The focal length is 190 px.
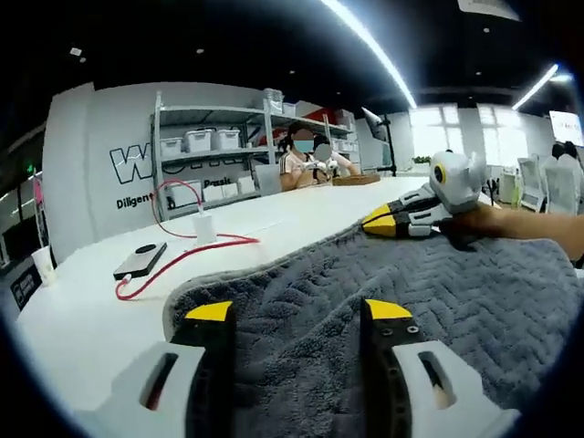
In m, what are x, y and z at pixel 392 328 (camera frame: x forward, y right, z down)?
(0.071, 0.046, 0.051)

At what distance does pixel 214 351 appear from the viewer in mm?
59

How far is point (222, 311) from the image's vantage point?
0.093 metres

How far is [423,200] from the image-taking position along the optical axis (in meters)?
0.203

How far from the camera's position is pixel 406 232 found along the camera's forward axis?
0.640ft

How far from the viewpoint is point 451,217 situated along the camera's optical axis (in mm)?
170

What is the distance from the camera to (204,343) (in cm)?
6.3

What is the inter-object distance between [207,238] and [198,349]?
0.314m

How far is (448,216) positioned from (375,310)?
16.5 cm

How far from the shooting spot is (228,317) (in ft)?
0.294

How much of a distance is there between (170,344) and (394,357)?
92mm

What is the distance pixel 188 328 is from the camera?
71 mm

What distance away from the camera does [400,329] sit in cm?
6.8

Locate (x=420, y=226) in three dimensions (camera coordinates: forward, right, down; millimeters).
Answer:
(180, 137, 9)

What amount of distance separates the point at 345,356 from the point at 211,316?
0.076 meters

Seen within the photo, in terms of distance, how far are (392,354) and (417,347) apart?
0.043ft

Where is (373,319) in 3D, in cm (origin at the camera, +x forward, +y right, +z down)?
(8.0, 3.9, 5.0)

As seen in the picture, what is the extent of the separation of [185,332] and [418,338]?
0.348 feet
